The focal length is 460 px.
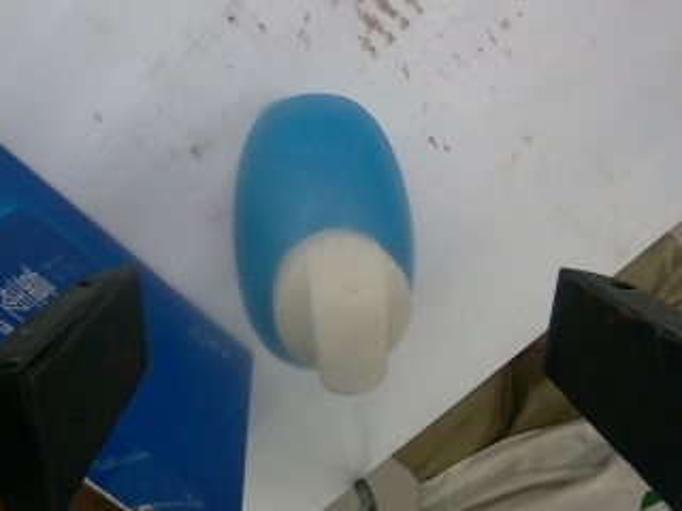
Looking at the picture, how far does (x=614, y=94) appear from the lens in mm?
305

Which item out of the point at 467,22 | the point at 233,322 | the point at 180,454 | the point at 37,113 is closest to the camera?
the point at 180,454

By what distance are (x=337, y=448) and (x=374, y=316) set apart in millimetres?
285

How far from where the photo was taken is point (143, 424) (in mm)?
176

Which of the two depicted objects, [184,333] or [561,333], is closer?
[561,333]

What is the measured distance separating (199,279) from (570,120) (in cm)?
25.7

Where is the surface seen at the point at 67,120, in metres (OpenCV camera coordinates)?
(-0.158, -0.078, 0.253)

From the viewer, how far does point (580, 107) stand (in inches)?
11.97

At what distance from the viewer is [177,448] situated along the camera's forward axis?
0.599ft

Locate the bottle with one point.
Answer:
(322, 228)

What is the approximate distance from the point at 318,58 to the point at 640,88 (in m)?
0.204

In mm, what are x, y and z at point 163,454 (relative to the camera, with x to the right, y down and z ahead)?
(-69, 77, 172)

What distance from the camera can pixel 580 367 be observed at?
9.1 centimetres

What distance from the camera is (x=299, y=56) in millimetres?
265

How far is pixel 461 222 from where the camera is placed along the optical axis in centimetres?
31.4

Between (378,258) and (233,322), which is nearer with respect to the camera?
(378,258)

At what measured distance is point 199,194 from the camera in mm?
278

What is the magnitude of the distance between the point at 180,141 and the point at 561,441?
0.444 m
